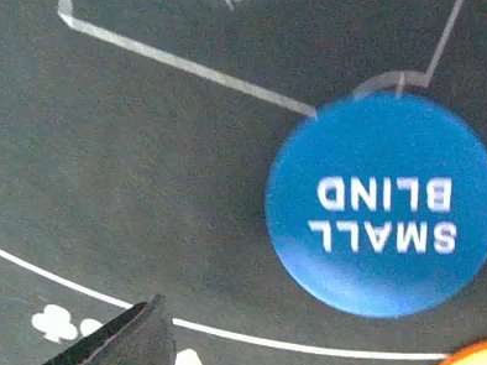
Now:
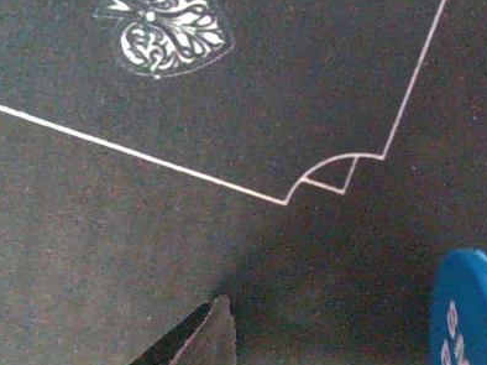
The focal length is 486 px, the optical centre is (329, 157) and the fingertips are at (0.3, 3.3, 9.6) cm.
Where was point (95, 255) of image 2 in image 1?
[164, 165]
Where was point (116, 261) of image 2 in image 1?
[183, 172]
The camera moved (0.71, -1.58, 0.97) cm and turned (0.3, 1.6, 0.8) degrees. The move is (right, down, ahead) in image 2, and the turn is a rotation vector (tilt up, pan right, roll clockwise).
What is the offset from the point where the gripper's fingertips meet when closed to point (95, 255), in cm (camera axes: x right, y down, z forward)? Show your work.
Match in image 1: (164, 165)
Lens distortion: small
Without the rotation = (164, 165) rotated by (-0.3, -1.6, -0.8) degrees = (149, 170)
Disparity in y = 170 - 255 = -85 px
Pixels from centre = 170 - 157 = 13 px
Depth = (focal length * move down - pixels from centre * move ahead) / disparity = (486 * (-1.58) - 13 * 0.97) / (-85) = (-767.88 - 12.61) / (-85) = -780.49 / (-85) = 9.2 cm
Right of the camera = (x - centre x) * depth / focal length = (95 - 329) * 9.2 / 486 = -4.4 cm
Down from the camera = (y - centre y) * depth / focal length = (255 - 157) * 9.2 / 486 = 1.9 cm
From the fingertips = (right, down, depth) - fingertips = (-4.4, 1.9, 9.2) - (0.3, 3.3, 9.6) = (-4.7, -1.4, -0.4) cm
Would closing now pinch that exact spot? maybe
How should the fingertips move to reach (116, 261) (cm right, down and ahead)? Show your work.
Match in image 1: (183, 172)
Lens distortion: small
Without the rotation = (183, 172) rotated by (-0.3, -1.6, -0.8) degrees = (168, 177)
Disparity in y = 177 - 261 = -84 px
Pixels from centre = 177 - 157 = 20 px
Depth = (focal length * move down - pixels from centre * move ahead) / disparity = (486 * (-1.58) - 20 * 0.97) / (-84) = (-767.88 - 19.4) / (-84) = -787.28 / (-84) = 9.4 cm
Right of the camera = (x - centre x) * depth / focal length = (116 - 329) * 9.4 / 486 = -4.1 cm
Down from the camera = (y - centre y) * depth / focal length = (261 - 157) * 9.4 / 486 = 2.0 cm
From the fingertips = (right, down, depth) - fingertips = (-4.1, 2.0, 9.4) - (0.3, 3.3, 9.6) = (-4.4, -1.3, -0.2) cm
Would closing now pinch that exact spot? maybe
